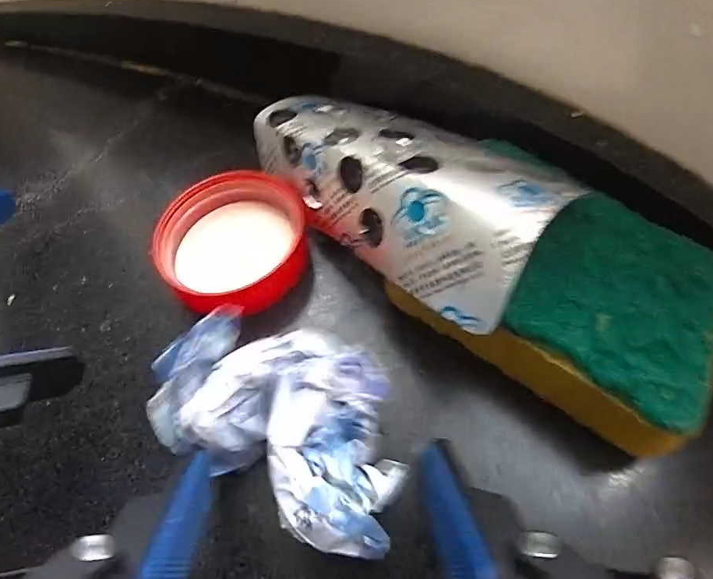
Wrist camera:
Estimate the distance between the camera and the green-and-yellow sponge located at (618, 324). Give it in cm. roughly 10.7 cm
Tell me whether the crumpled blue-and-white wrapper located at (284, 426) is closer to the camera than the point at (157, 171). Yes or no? yes
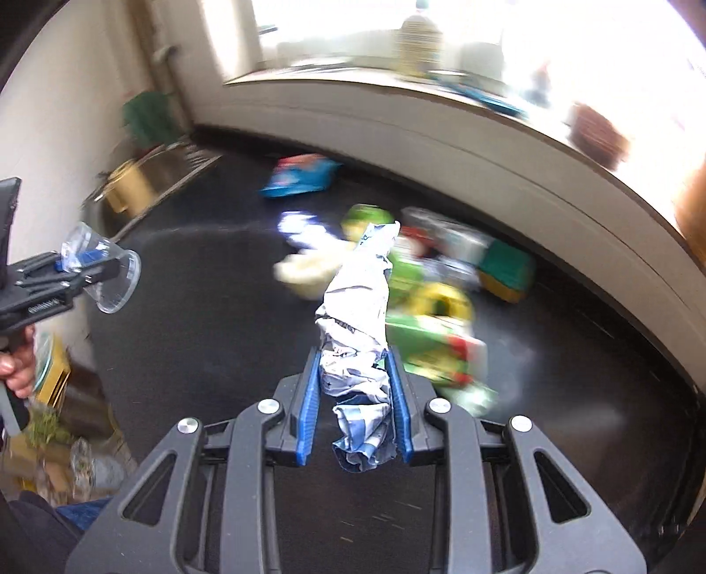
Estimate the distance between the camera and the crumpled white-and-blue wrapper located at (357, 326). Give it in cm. roughly 12.3 cm
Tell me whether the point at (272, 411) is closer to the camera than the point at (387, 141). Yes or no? yes
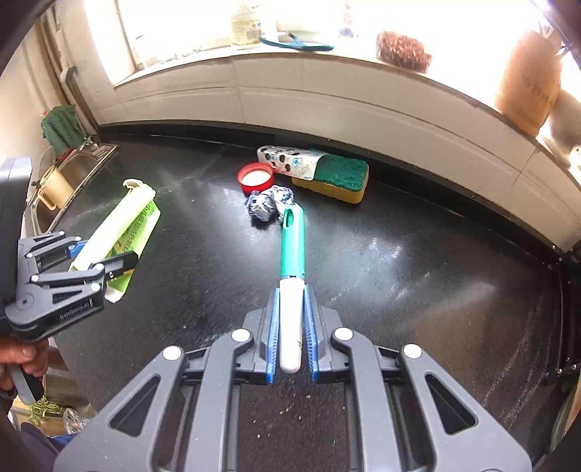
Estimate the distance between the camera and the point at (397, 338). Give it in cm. roughly 19.5 cm
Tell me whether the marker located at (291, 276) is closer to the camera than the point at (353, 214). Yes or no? yes
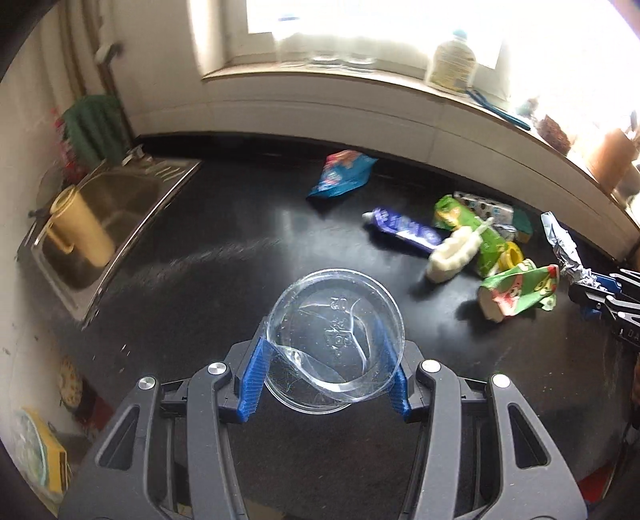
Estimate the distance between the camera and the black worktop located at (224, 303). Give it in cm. roughly 24.5 cm
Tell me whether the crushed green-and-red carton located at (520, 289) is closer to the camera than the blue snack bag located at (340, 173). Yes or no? yes
